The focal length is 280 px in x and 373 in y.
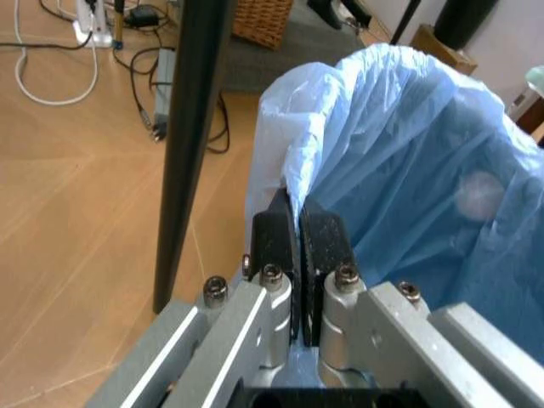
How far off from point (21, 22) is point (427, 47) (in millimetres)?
1761

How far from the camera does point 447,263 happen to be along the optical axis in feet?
0.728

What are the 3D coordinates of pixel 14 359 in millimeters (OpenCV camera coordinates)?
(-422, 191, 451)

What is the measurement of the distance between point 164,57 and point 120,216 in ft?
1.502

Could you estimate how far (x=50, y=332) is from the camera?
1.587 feet

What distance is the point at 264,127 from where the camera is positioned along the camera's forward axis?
0.437 ft

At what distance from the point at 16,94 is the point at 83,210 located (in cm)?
32.7

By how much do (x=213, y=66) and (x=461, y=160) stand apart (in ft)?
0.712

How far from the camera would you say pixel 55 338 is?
1.583 ft

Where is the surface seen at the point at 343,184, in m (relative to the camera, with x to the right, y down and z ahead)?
(0.052, -0.011, 0.195)

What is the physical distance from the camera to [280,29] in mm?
984

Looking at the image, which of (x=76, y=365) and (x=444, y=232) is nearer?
(x=444, y=232)

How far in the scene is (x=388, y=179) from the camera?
20.4cm

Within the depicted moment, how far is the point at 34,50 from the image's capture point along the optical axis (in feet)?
2.568

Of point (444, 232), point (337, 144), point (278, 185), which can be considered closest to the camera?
point (278, 185)

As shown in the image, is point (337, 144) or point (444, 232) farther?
point (444, 232)

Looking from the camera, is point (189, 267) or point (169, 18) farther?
point (169, 18)

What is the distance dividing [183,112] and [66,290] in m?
0.434

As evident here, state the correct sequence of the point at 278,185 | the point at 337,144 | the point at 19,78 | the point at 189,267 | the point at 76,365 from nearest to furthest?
the point at 278,185 → the point at 337,144 → the point at 76,365 → the point at 189,267 → the point at 19,78

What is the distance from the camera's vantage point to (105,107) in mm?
770

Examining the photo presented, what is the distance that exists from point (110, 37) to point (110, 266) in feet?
2.070

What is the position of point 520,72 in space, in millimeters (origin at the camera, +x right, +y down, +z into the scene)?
(1284, -509, 1416)

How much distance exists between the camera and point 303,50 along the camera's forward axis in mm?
1101
